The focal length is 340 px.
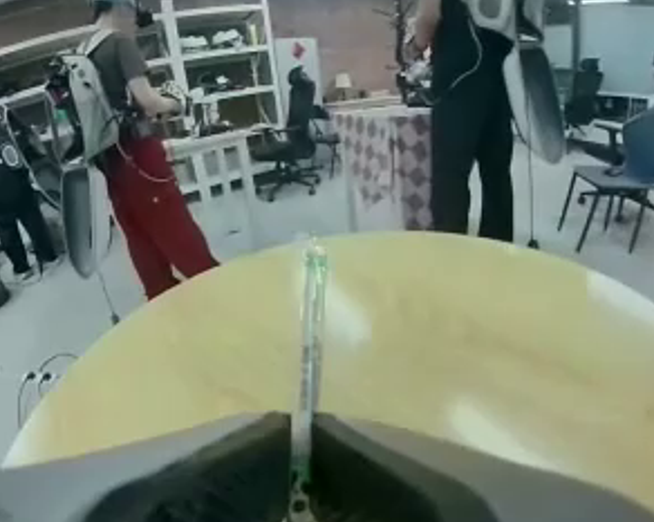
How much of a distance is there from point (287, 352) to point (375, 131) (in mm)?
1232

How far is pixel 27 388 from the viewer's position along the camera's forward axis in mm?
1092

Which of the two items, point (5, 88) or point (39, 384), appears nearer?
point (39, 384)

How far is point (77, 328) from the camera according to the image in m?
1.50

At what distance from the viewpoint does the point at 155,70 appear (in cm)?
254.6

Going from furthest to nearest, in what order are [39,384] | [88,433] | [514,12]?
[39,384]
[514,12]
[88,433]

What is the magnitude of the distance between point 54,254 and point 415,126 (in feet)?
8.93

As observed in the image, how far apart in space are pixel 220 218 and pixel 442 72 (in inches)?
82.76

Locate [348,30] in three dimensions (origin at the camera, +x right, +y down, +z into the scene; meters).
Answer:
(0.304, -2.915, 3.717)

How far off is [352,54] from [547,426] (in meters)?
4.61

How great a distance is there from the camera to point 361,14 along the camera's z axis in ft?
12.15

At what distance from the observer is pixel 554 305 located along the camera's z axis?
0.962 ft

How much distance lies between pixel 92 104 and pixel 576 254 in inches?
91.78

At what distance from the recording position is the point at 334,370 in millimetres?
261

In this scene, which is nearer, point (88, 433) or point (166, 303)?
point (88, 433)

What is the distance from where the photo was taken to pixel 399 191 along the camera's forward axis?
132.0 cm

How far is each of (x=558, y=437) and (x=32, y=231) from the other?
3031mm

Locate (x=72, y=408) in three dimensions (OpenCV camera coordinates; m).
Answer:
(-0.210, 0.127, 0.226)

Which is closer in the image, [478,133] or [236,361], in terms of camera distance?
[236,361]

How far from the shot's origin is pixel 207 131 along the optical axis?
1687mm

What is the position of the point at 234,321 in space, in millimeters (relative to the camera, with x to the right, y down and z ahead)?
(-91, 60, 318)

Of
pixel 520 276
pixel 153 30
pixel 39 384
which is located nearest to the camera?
pixel 520 276

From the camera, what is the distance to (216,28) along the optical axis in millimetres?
2781
